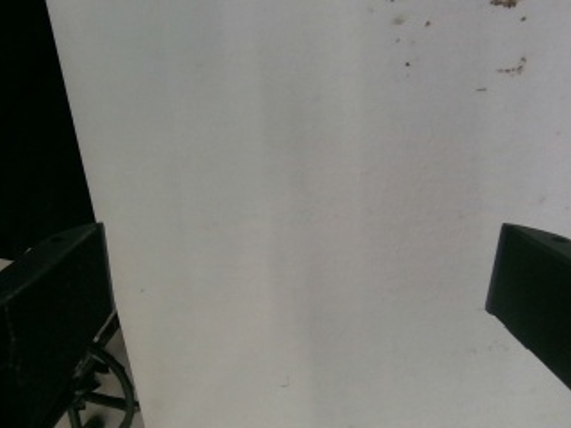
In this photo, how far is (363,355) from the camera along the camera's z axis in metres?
0.244

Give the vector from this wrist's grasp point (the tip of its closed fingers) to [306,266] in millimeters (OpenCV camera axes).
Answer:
(10, 25, 119)

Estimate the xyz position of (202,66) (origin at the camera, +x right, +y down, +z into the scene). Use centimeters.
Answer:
(-4.5, -8.0, 20.7)

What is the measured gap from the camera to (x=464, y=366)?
0.802 feet

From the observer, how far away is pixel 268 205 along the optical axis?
22.4 cm

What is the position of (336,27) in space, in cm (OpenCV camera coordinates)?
(2.6, -9.7, 20.2)

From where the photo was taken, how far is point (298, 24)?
20.2cm

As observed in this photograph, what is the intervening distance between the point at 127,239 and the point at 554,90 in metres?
0.249

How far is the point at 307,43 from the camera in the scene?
0.670 feet

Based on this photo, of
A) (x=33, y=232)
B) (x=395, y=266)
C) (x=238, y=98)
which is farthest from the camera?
(x=33, y=232)

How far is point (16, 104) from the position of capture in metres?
0.298

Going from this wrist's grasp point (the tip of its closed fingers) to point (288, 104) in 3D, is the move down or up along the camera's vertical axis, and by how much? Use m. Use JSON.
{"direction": "up", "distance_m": 0.066}

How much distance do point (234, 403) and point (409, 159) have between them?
189 mm

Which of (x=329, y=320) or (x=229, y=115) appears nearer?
(x=229, y=115)

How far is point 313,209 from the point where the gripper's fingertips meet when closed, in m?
0.112

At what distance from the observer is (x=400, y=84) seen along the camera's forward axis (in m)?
0.208

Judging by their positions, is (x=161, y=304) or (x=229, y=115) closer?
(x=229, y=115)

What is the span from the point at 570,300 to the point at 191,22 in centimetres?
20.1

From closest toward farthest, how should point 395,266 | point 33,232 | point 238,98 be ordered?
point 238,98 → point 395,266 → point 33,232

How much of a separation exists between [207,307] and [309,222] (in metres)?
0.083

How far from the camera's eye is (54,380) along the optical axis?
6.9cm

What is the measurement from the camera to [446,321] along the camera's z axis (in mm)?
238

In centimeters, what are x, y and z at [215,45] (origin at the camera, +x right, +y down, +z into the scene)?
(-3.8, -9.0, 20.4)

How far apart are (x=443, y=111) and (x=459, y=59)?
2.7cm

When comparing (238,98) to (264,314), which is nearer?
(238,98)

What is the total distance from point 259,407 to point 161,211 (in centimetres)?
14.4

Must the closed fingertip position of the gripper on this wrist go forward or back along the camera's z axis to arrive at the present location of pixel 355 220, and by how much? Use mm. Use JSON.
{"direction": "forward", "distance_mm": 112}
